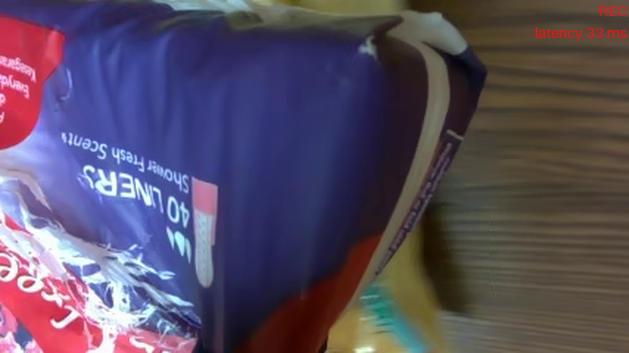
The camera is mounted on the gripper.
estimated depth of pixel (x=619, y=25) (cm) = 15.7
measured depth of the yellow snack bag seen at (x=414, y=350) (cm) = 20.4
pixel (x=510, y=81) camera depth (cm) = 17.0
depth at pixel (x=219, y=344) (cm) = 8.0
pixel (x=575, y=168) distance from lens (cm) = 17.8
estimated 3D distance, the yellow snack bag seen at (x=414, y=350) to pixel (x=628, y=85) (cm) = 12.2
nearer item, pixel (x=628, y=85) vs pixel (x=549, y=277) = pixel (x=628, y=85)
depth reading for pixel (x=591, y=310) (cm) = 20.1
